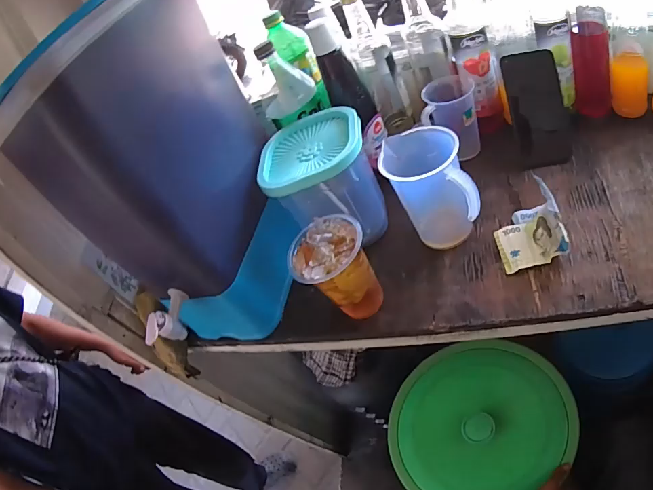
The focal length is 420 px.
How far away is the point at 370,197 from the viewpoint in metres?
0.55

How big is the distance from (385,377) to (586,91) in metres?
0.79

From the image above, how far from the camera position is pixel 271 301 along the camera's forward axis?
575mm

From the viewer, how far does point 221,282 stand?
1.646ft

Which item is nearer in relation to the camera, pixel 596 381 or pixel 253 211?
pixel 253 211

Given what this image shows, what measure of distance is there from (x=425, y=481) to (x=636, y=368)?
47.8 cm

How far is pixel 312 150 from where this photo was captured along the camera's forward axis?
0.52m

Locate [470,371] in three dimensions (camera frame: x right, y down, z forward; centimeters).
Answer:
(25.3, 23.0, 70.0)

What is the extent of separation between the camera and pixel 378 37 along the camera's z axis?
54.6cm

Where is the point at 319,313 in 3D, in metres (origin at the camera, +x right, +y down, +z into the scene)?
(-0.010, 0.089, 0.549)

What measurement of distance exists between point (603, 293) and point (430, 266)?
21.4 centimetres

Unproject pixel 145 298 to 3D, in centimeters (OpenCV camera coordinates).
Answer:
(-30.8, 8.2, 64.7)

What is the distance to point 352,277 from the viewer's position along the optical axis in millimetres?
460

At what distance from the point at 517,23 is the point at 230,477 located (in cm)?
149.8

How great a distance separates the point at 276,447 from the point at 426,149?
1.31m

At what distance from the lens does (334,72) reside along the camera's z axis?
52.0 cm

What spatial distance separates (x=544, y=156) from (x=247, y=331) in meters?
1.02

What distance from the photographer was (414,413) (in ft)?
2.33

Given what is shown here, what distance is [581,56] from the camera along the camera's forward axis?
0.48 m
